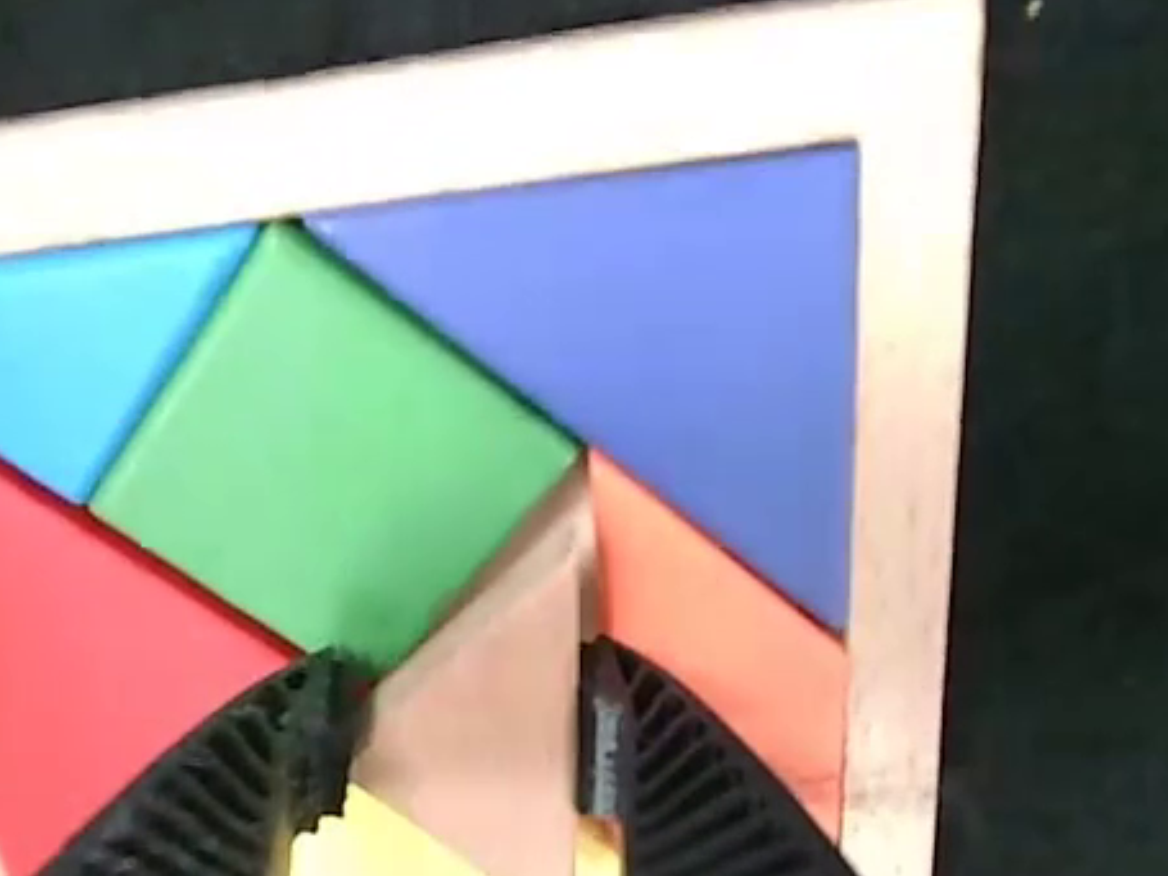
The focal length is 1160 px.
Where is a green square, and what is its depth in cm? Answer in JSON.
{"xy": [334, 471], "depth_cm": 12.7}
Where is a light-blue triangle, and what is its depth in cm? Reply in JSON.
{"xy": [26, 355], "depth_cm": 12.2}
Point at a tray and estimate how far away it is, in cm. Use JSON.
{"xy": [920, 445], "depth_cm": 12.5}
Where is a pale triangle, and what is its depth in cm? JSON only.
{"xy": [489, 753], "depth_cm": 13.0}
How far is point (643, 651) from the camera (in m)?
0.137
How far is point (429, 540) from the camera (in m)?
0.130
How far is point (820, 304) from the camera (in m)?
0.118
